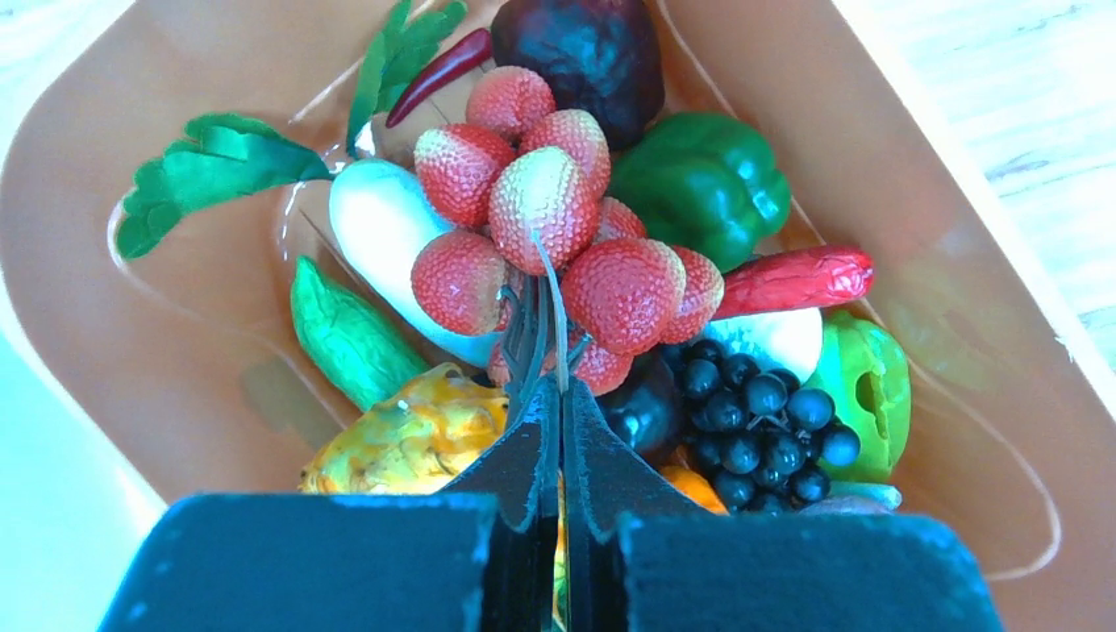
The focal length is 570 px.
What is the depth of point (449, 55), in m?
0.290
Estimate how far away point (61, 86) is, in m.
0.173
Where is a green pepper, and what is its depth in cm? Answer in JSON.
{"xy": [699, 181], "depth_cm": 22.8}
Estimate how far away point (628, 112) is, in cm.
25.4
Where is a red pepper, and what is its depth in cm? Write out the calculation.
Location: (815, 277)
Endpoints: (787, 253), (794, 308)
Size in pixels = sqrt((794 - 787)**2 + (308 - 253)**2) = 55 px
Real size ~ 2.3 cm
Depth = focal length * real size / size in pixels = 570 * 2.3 / 55 = 23.8 cm
